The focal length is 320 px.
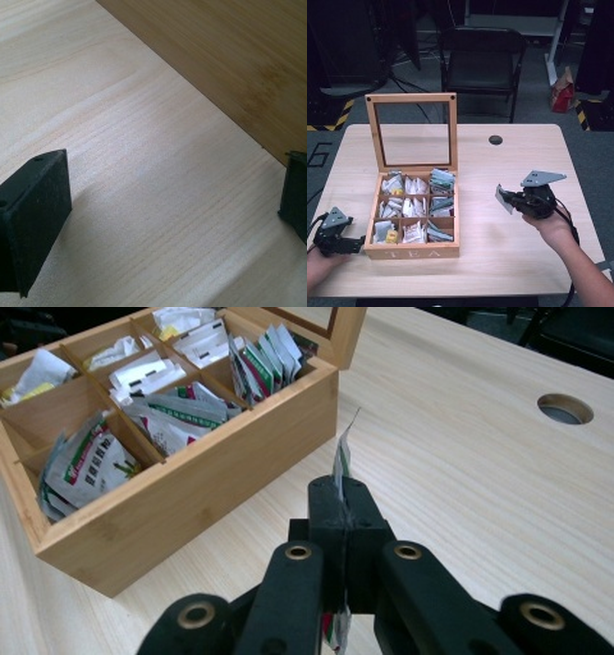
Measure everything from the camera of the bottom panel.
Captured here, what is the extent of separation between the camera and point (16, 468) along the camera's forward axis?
200 millimetres

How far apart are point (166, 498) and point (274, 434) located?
9.1cm

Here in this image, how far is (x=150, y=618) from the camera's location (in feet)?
0.693

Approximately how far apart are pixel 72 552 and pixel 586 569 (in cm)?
33.4

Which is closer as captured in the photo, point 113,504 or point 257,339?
point 113,504

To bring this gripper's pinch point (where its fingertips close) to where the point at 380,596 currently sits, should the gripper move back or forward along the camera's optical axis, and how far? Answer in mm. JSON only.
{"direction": "back", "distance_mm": 36}

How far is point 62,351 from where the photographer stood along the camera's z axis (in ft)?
0.978

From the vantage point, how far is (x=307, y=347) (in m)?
0.271

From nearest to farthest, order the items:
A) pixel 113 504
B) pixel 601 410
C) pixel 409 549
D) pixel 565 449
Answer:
pixel 409 549, pixel 113 504, pixel 565 449, pixel 601 410

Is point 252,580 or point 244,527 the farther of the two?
point 244,527

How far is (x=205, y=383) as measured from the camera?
26.0 cm

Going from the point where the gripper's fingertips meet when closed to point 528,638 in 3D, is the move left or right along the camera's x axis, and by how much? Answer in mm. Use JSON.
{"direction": "right", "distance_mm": 27}

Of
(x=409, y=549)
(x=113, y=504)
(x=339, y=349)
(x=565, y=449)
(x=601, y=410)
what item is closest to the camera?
(x=409, y=549)

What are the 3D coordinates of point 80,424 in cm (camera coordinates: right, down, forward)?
(-20.4, -5.1, 28.1)

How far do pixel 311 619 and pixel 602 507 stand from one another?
0.308 meters

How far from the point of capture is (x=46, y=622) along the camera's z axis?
21.2 centimetres

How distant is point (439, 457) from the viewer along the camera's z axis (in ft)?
0.951

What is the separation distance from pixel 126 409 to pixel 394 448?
0.228 meters

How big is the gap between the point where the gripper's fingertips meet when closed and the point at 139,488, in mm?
130

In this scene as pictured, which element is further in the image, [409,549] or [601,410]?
[601,410]

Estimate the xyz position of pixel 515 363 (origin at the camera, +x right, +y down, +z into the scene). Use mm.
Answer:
(253, -143, 378)

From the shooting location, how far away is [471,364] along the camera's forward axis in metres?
0.380

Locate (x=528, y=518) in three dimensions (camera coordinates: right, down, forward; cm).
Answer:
(17.6, 2.9, 24.7)

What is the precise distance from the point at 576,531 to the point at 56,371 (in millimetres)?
448

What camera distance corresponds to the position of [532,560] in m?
0.226

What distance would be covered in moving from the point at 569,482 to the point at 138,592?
35.7 centimetres

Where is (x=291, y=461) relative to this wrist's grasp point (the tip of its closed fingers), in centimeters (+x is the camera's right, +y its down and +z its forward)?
(-2.2, -2.4, 17.0)
